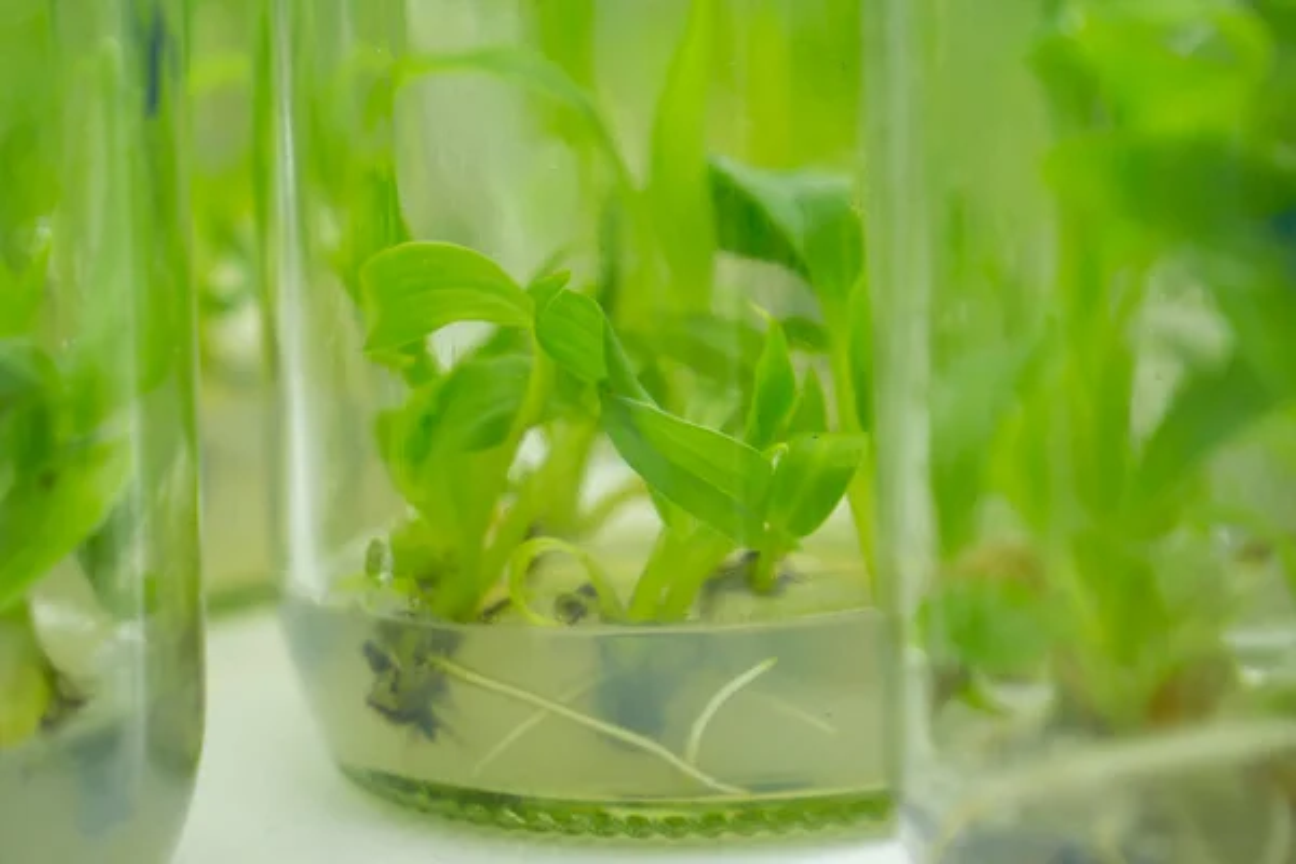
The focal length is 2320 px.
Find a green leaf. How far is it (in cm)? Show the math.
Pixel: (528, 81)
Opposite edges: (402, 59), (614, 139)
Span in the image = sqrt((614 - 402)**2 + (139 - 59)**2) = 227 px
Physical span ~ 2.4 cm
Distance from the camera = focal length * physical span / span in the image = 2320 * 2.4 / 227 = 24.5 cm
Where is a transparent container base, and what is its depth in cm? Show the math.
Pixel: (605, 720)
Opposite edges: (312, 698), (882, 741)
Span in the image = sqrt((882 - 312)**2 + (741 - 698)**2) = 572 px
Physical span ~ 6.0 cm
Distance from the camera = focal length * physical span / span in the image = 2320 * 6.0 / 572 = 24.3 cm
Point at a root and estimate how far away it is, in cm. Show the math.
Pixel: (586, 722)
Opposite edges: (430, 659), (746, 791)
Span in the image = sqrt((746 - 430)**2 + (791 - 659)**2) = 342 px
Physical span ~ 3.6 cm
Distance from the camera = focal length * physical span / span in the image = 2320 * 3.6 / 342 = 24.4 cm
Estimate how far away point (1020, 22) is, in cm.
20.8
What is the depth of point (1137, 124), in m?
0.197
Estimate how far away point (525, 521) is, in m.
0.253
